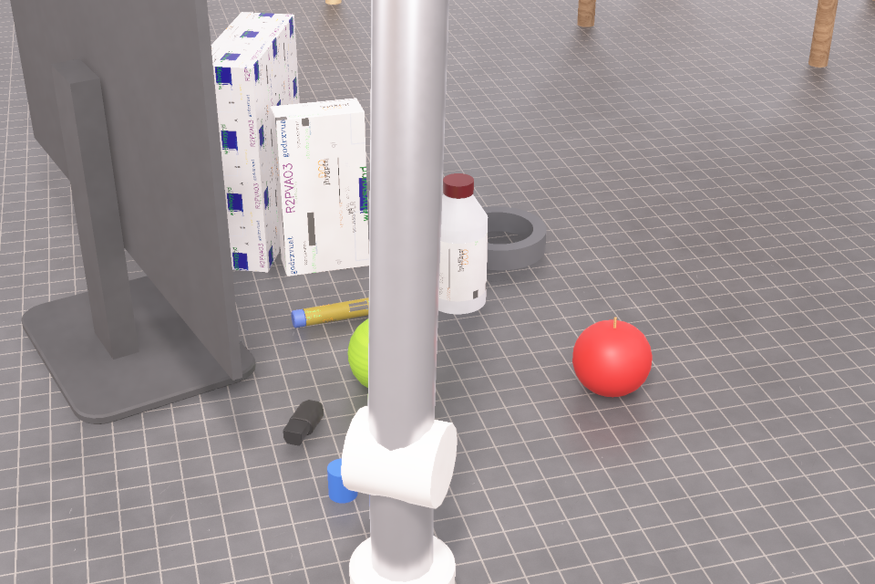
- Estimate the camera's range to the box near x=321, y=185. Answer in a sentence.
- The depth is 1268 mm.
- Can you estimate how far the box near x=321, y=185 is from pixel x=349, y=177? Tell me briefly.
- Close to 30 mm.
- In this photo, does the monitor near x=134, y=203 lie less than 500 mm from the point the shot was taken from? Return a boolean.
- False
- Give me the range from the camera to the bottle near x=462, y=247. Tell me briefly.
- Somewhere near 1206 mm.
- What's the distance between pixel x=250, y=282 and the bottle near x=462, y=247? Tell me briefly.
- Best guess: 241 mm.
